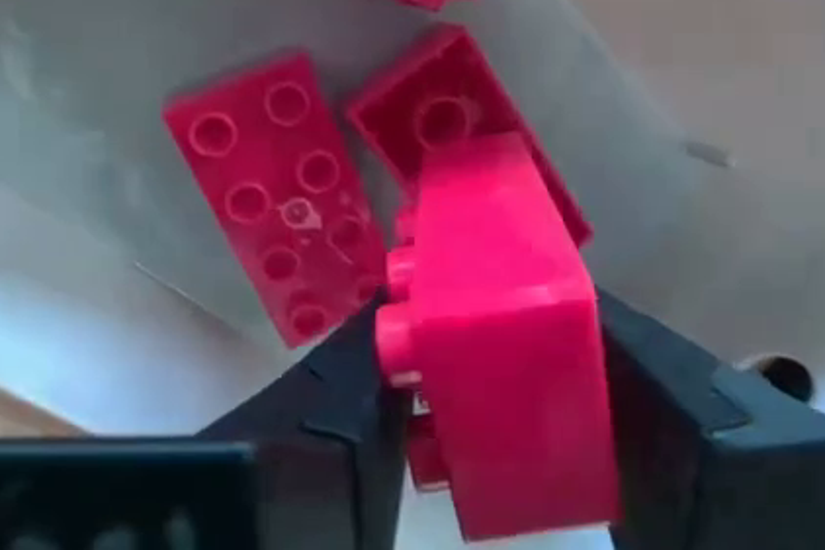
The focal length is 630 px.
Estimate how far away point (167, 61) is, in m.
0.15
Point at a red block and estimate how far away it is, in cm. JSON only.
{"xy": [255, 132], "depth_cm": 13.3}
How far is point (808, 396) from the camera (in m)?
0.15
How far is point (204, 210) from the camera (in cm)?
16.1
